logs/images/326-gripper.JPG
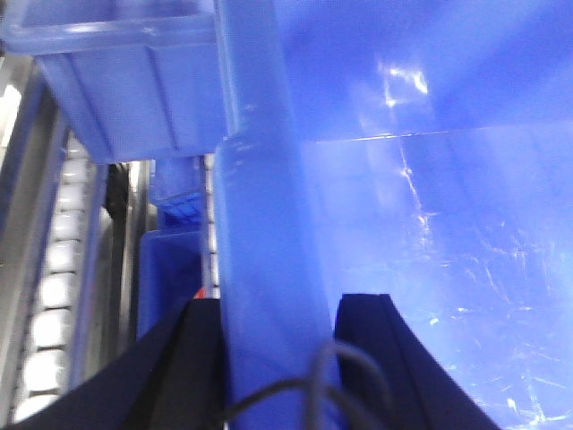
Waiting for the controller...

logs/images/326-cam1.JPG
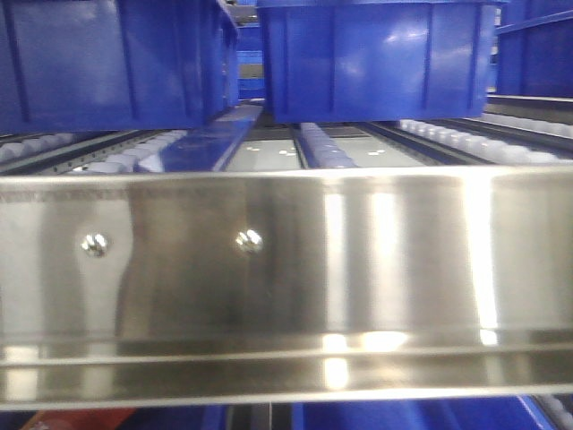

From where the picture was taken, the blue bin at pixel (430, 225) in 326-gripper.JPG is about 298 mm away.
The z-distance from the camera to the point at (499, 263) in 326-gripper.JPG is 289 mm.
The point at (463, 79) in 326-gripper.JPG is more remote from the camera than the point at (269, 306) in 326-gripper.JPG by 178 mm.
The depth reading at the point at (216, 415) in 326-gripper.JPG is 87 mm.
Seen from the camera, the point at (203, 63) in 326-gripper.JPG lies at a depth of 380 mm.
